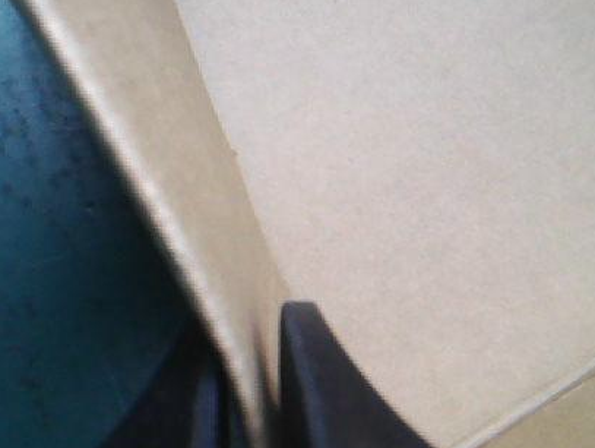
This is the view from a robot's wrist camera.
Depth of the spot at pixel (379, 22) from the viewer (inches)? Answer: 7.6
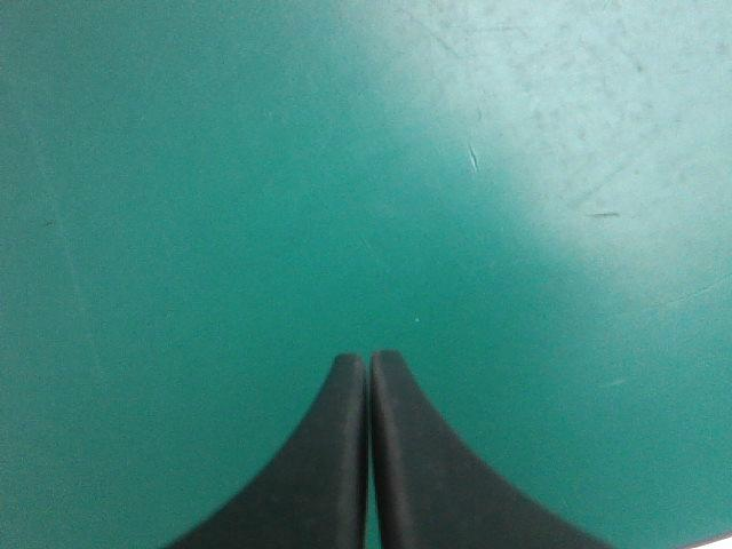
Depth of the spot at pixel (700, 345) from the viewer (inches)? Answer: 8.1
